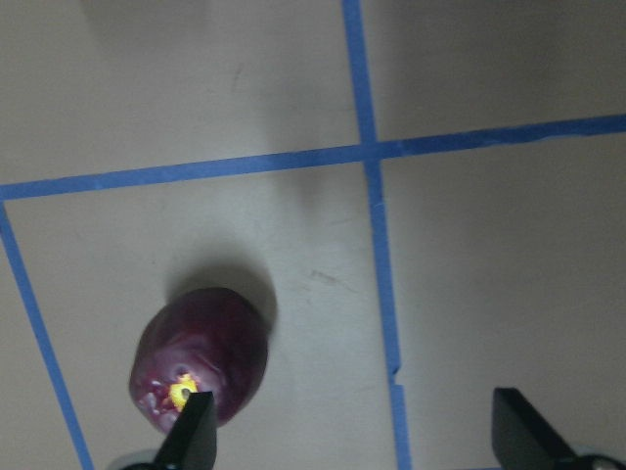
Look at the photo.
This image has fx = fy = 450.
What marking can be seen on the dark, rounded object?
It has a small yellow patch on its dark purplish-red skin.
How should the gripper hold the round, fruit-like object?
Gently, around its sides, without squeezing hard.
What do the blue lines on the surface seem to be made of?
They look like strips of blue tape stuck to the surface.
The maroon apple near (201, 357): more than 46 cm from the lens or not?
no
